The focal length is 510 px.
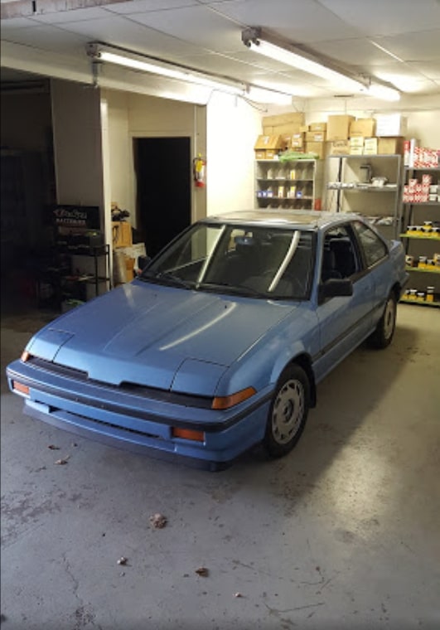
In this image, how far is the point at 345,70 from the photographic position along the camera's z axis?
435 cm

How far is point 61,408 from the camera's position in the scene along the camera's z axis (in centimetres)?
216

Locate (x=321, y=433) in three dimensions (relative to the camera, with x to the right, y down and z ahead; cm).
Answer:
(55, 64, 279)

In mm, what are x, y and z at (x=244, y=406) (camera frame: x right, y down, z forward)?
(97, 368, 2066)

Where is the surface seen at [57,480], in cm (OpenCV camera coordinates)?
(-71, 72, 224)

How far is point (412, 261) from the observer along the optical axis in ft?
18.1

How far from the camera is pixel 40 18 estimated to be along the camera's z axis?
2.52 metres

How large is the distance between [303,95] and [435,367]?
3.73 metres

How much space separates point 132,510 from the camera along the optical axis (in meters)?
2.11

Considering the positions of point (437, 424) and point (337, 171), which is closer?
point (437, 424)

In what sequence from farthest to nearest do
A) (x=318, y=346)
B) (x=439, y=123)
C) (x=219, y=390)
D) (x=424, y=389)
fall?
(x=439, y=123) → (x=424, y=389) → (x=318, y=346) → (x=219, y=390)

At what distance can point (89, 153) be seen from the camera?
8.70 ft

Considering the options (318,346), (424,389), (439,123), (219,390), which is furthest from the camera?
(439,123)

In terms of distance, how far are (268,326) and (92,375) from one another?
82 centimetres

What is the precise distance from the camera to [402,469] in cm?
246

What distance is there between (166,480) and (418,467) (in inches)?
47.7

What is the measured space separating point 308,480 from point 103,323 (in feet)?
3.92

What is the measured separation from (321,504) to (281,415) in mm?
428

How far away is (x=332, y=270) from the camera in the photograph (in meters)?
2.97

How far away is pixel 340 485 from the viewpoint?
91.6 inches

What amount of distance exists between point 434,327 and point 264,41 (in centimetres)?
292

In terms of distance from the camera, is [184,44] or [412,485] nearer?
[412,485]

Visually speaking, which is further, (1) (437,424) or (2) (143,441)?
(1) (437,424)
